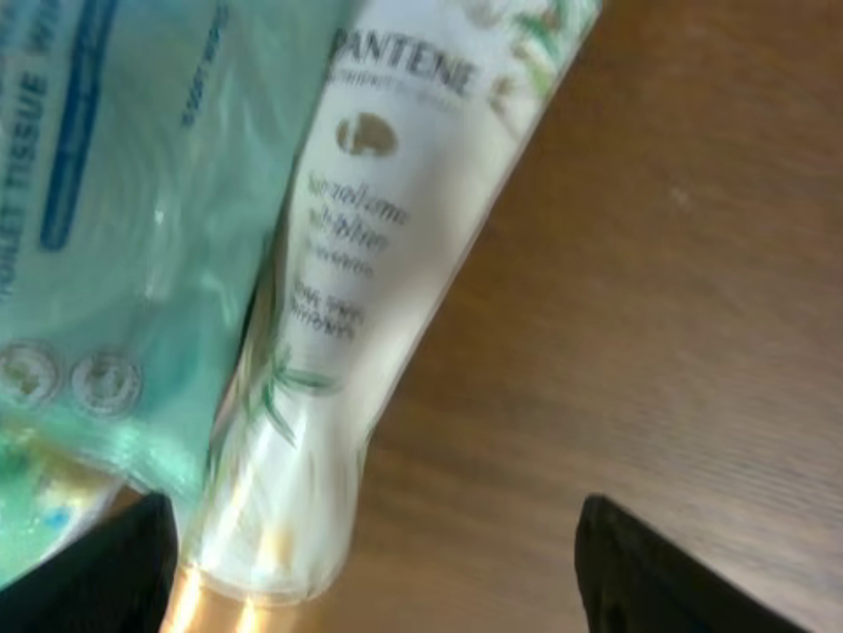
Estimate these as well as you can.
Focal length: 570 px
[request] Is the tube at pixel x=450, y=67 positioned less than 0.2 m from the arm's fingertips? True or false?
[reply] true
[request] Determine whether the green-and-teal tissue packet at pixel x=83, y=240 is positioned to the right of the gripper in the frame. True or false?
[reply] false
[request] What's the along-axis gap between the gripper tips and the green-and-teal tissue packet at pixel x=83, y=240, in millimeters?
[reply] 32
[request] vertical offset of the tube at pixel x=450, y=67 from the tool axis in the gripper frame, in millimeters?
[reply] 69 up
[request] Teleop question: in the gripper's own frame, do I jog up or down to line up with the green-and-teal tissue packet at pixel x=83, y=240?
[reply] up
